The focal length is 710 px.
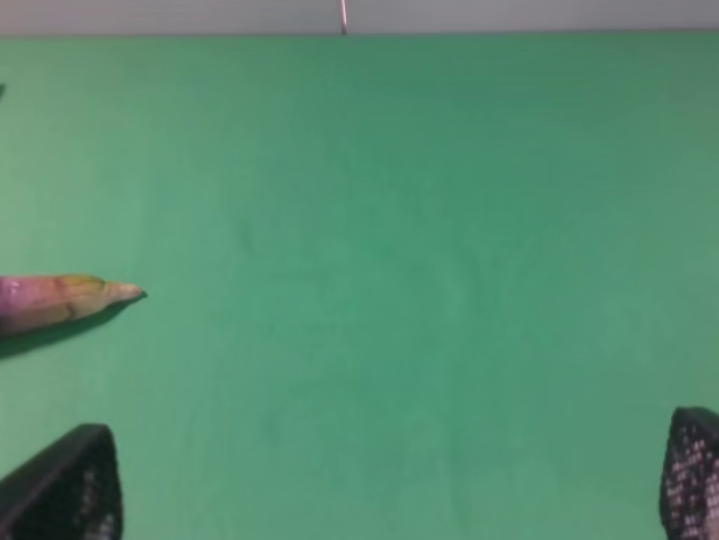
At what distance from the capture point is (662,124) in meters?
0.56

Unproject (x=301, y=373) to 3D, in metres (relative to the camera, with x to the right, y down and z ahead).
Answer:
(-0.035, 0.062, 0.424)

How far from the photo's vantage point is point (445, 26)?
0.65 m

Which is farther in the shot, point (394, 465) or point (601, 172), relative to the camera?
point (601, 172)

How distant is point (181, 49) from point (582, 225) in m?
0.40

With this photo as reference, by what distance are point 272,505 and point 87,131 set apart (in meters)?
0.36

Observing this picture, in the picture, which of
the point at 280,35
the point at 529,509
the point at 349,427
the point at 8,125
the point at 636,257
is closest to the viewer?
the point at 529,509

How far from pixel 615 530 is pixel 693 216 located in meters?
0.24

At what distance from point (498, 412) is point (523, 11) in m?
0.40

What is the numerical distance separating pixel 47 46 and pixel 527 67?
1.447 ft

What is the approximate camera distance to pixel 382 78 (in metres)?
0.62

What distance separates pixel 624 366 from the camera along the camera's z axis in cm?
41.9

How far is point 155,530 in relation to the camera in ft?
1.21

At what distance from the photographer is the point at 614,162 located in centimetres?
53.5

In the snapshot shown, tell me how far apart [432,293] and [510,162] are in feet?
0.47

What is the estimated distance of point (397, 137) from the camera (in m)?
0.56

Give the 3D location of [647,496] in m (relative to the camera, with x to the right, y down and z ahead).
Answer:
(0.148, 0.117, 0.370)

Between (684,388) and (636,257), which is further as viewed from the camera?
(636,257)

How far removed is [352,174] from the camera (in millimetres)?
537

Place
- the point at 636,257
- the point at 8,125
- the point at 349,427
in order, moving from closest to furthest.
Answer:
the point at 349,427 < the point at 636,257 < the point at 8,125

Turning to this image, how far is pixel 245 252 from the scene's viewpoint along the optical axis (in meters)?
0.49

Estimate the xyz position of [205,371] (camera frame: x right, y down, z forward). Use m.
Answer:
(-0.093, 0.061, 0.429)
